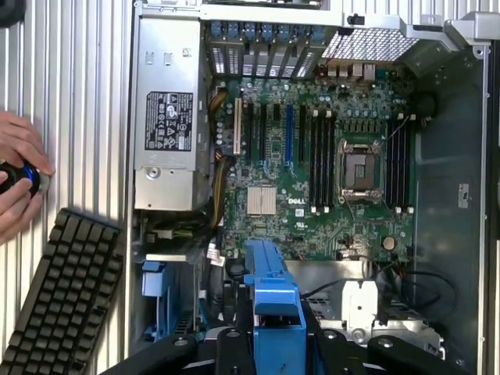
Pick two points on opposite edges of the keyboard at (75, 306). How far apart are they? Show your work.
Actual size ≈ 12.1 cm
Endpoints: (29, 289), (104, 317)
Apparent size = sqrt((104 - 29)^2 + (317 - 289)^2) = 80 px
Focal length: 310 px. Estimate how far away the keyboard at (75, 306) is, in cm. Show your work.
Depth = focal length * actual size / apparent size = 310 * 12.1 / 80 = 46.9 cm
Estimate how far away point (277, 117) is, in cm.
48.3
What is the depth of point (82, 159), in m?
0.495
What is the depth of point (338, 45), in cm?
40.0
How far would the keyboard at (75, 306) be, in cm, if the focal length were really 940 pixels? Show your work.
Depth = focal length * actual size / apparent size = 940 * 12.1 / 80 = 142.2 cm
